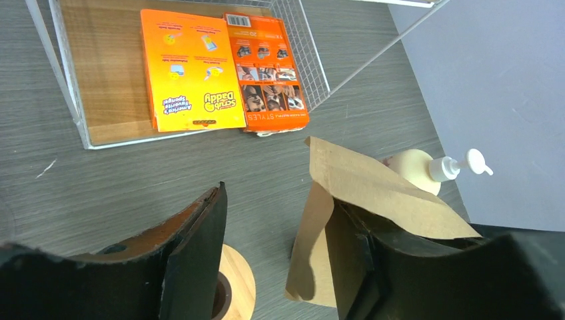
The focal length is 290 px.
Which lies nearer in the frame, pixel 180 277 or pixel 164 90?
pixel 180 277

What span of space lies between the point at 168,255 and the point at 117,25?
389 mm

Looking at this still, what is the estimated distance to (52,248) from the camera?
0.931 feet

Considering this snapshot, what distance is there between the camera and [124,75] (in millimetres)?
345

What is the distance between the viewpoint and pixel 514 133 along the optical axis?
54.0 cm

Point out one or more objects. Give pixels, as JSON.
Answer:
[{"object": "paper bag", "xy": [373, 187]}]

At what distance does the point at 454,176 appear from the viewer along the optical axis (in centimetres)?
35.8

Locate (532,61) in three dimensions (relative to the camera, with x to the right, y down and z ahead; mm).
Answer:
(435, -172, 496)

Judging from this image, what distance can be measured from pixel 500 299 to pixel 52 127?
1.288 ft

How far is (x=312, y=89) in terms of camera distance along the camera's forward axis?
0.479 meters

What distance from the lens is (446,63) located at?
0.612 metres

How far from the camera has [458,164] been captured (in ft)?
1.156

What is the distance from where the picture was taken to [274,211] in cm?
40.3

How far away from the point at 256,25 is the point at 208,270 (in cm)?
39.9

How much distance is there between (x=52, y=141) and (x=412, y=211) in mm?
357

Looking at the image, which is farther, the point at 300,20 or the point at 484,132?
the point at 484,132

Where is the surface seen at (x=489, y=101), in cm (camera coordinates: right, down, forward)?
(40.7, -11.7, 56.1)

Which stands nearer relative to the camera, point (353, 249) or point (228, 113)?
point (353, 249)
